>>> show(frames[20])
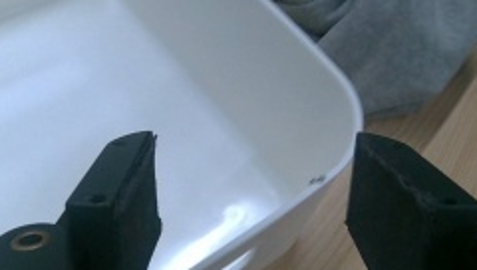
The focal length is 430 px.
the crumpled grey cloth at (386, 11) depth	24.8 cm
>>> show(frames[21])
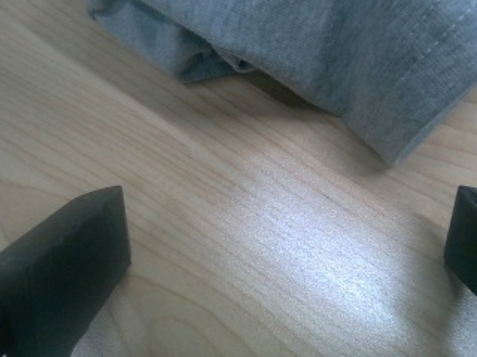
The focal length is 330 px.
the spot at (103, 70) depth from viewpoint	13.3 cm
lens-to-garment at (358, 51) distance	9.3 cm
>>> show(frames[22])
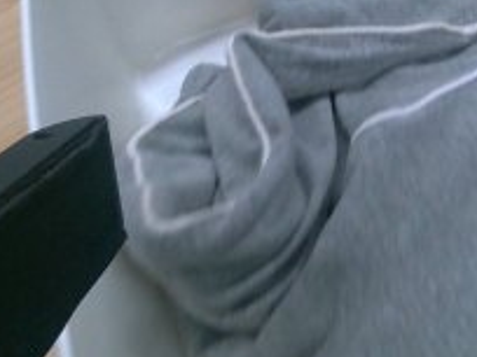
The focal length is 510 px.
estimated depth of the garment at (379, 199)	15.9 cm
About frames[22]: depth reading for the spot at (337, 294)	15.3 cm
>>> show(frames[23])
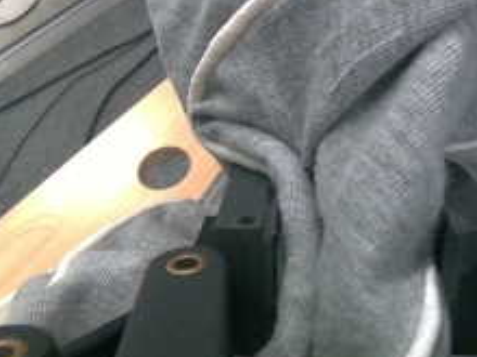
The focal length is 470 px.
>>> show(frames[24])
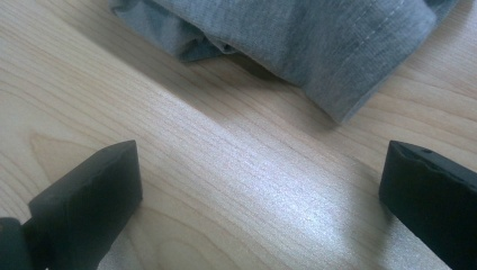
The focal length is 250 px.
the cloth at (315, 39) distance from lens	9.5 cm
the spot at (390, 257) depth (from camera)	8.7 cm
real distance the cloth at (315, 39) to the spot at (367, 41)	2.2 cm
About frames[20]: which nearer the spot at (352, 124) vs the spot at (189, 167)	The spot at (352, 124)
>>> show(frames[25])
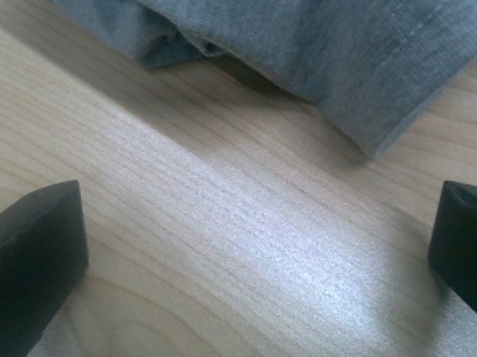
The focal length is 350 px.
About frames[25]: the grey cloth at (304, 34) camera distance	10.1 cm
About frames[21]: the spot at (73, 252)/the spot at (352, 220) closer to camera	The spot at (73, 252)
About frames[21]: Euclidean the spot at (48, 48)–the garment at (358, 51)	12.5 cm
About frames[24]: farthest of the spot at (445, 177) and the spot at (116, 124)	The spot at (116, 124)
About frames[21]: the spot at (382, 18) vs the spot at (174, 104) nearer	The spot at (382, 18)
